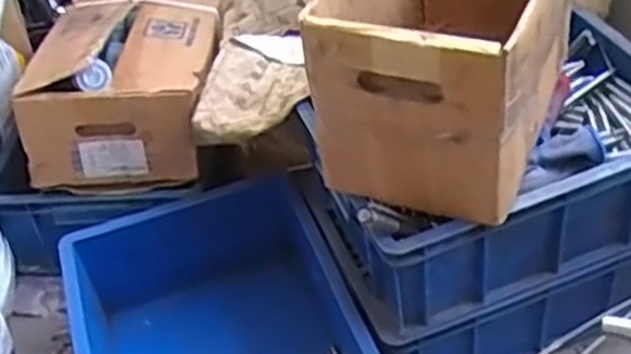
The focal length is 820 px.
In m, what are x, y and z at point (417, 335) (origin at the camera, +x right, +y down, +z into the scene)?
(0.108, 0.166, 0.852)

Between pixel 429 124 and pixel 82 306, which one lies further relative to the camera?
pixel 82 306

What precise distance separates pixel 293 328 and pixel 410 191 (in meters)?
0.391

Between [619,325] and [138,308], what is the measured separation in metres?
0.744

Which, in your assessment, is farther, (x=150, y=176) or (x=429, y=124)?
(x=150, y=176)

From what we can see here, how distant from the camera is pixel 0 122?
3.690 feet

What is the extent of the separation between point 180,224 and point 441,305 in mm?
360

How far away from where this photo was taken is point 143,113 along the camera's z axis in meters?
0.988

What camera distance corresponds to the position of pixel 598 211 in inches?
33.44

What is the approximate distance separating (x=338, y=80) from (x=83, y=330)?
55.9 cm

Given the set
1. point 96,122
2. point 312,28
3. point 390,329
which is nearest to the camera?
point 312,28

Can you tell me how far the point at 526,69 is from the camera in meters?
0.682

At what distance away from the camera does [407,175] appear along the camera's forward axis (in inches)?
29.86

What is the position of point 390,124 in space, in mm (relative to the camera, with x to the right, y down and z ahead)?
(67, -46, 724)

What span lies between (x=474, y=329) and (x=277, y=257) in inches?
11.66

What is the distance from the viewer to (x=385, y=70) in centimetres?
69.3

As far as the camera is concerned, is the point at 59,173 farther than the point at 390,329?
Yes

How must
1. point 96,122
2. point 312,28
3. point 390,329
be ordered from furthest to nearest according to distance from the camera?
point 96,122, point 390,329, point 312,28

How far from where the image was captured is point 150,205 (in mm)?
1052

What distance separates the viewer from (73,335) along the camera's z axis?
1083mm

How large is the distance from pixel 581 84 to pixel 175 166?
0.509 metres

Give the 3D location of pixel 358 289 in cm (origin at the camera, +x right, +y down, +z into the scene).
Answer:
(4.9, 12.6, 91.8)

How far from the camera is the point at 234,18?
111.6 cm
